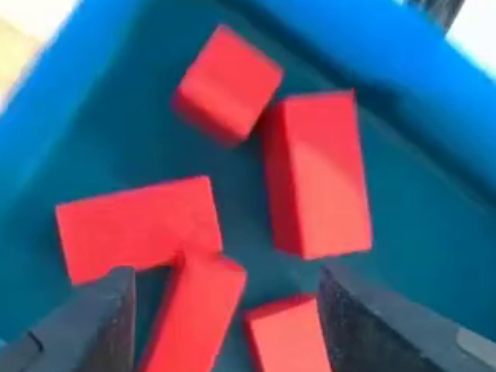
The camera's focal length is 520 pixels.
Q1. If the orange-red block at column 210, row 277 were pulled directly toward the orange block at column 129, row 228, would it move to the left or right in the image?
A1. left

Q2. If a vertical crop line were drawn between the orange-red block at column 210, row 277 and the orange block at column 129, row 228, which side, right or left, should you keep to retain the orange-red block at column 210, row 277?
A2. right

